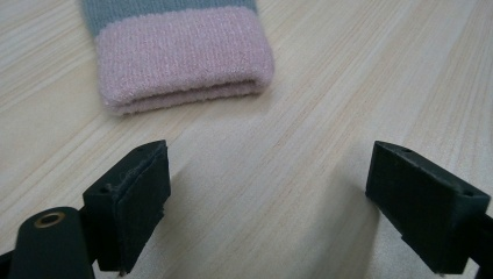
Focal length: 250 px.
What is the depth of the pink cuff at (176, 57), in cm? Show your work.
Physical size ≈ 7.8 cm
Endpoints: (99, 70), (268, 43)
Apparent size = √((268 - 99)² + (70 - 43)²) = 171 px
Distance from the camera = focal length × physical size / apparent size = 250 × 7.8 / 171 = 11.4 cm
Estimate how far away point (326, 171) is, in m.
0.108
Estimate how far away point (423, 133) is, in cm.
11.6
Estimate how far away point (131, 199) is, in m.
0.065
